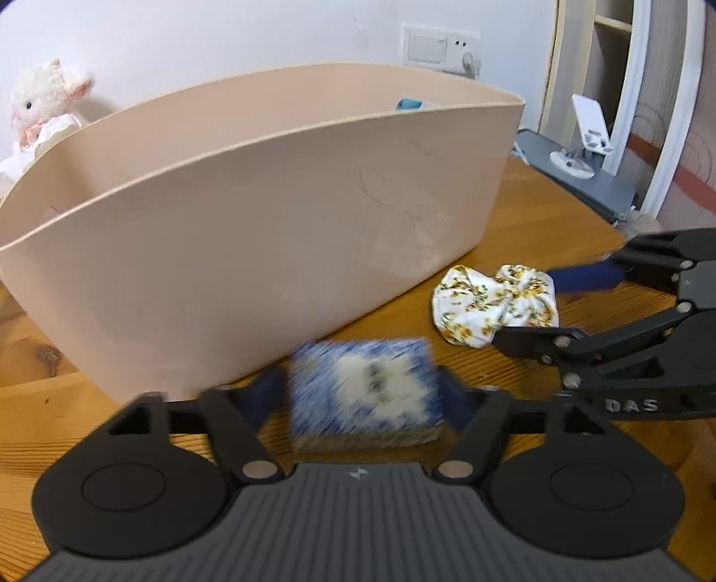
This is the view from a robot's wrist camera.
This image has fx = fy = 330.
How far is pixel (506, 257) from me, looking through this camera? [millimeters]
Looks like 237 millimeters.
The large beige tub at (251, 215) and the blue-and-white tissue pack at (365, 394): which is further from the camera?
The blue-and-white tissue pack.
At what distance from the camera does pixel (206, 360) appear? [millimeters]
Roughly 127 millimeters.
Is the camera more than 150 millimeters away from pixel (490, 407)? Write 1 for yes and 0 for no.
0
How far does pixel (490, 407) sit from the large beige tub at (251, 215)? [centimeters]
It comes to 8.9 centimeters.
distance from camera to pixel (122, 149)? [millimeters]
Depth: 189 millimeters.
